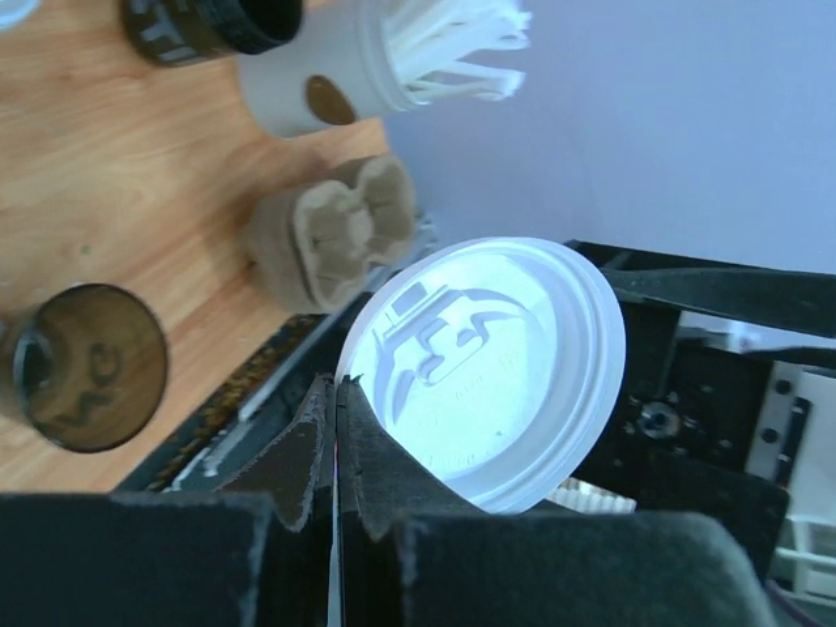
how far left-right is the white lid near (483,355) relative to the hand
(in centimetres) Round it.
right: 4

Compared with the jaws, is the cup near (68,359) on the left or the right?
left

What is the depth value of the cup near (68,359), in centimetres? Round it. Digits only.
35

